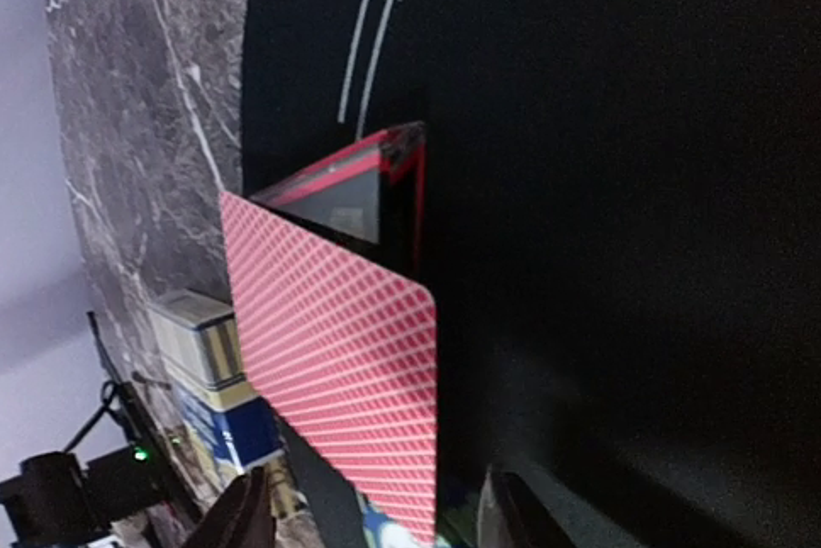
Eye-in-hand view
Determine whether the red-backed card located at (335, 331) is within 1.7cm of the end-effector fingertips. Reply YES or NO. NO.
